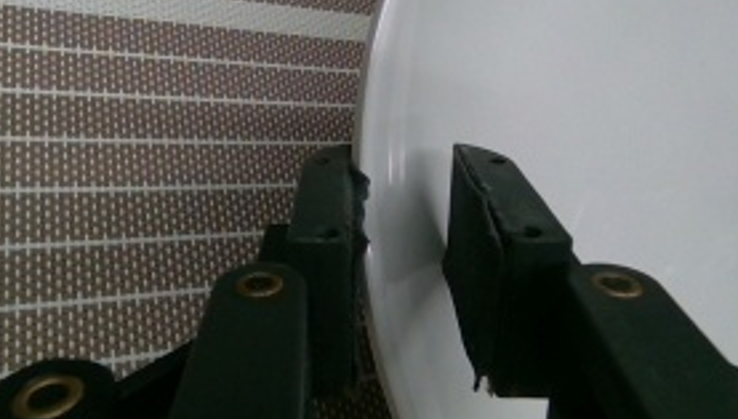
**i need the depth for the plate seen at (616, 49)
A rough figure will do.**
approx. 7 inches

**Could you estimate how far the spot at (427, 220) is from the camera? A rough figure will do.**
approx. 4 inches

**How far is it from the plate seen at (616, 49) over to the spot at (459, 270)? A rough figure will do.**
approx. 4 inches

